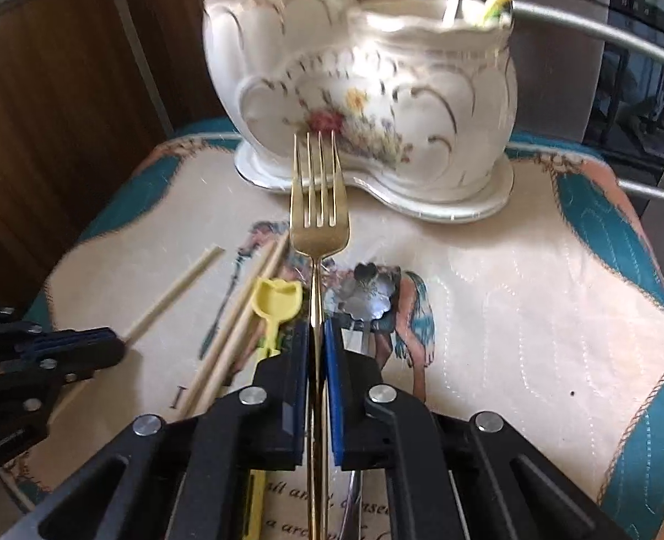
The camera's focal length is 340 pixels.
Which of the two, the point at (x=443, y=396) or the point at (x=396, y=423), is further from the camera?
the point at (x=443, y=396)
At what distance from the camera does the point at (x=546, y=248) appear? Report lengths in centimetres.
17.0 cm
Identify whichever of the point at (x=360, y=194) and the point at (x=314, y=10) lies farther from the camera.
the point at (x=360, y=194)
